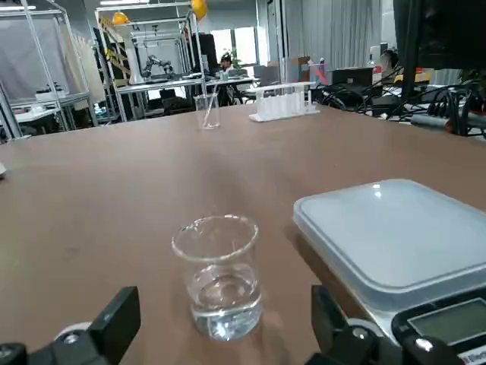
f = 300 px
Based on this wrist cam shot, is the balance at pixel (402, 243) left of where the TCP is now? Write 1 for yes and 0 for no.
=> 0
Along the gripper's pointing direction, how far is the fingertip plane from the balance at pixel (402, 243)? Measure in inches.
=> 2.7 in
